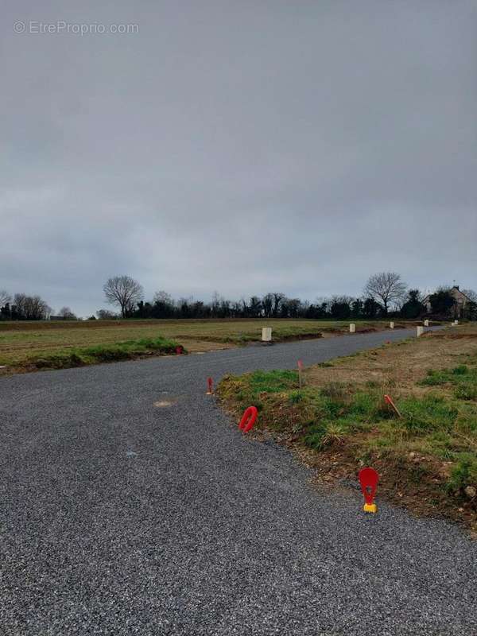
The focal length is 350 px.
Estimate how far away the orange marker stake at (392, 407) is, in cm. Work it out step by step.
Edges: (384, 394), (399, 417)
Actual span ≈ 45.3 cm
Span in pixels = √((399 - 384)² + (417 - 394)²) = 27 px
Depth = focal length · actual span / span in pixels = 350 · 45.3 / 27 = 587.2 cm
